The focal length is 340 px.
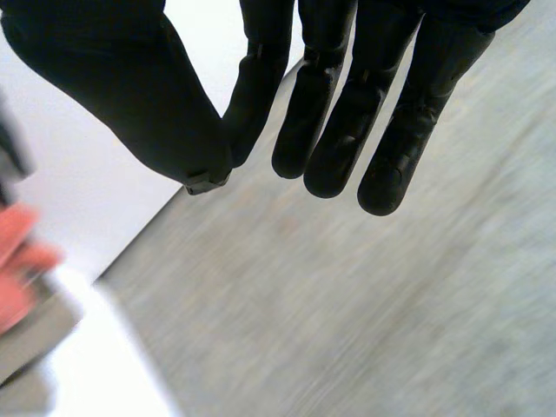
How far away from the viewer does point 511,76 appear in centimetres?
67.1

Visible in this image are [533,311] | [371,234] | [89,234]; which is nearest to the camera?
[533,311]

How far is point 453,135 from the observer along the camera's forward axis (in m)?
0.665

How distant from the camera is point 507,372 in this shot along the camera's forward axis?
478mm

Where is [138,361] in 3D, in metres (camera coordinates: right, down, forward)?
(-0.263, 0.301, 0.655)

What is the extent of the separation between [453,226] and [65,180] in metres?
0.743

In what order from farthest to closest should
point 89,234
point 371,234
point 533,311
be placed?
point 89,234 → point 371,234 → point 533,311

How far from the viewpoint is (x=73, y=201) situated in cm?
71.6

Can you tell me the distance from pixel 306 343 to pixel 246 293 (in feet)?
0.522

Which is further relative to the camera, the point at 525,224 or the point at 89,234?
the point at 89,234

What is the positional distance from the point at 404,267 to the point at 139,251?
62.8 centimetres

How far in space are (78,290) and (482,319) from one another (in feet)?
2.462

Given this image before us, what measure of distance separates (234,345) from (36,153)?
0.515 metres

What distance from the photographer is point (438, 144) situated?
66.9 centimetres

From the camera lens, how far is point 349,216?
678 millimetres

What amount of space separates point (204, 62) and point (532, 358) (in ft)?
2.677

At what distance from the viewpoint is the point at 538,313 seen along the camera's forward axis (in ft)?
1.618

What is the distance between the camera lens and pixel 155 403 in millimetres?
588

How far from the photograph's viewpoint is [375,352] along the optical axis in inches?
21.88

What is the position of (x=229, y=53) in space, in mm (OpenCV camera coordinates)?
(-109, -365, 818)

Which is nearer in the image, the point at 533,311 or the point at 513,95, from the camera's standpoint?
the point at 533,311

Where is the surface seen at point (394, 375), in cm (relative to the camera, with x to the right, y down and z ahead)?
(18.7, 26.6, 53.0)

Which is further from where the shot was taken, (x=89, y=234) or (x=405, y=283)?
(x=89, y=234)
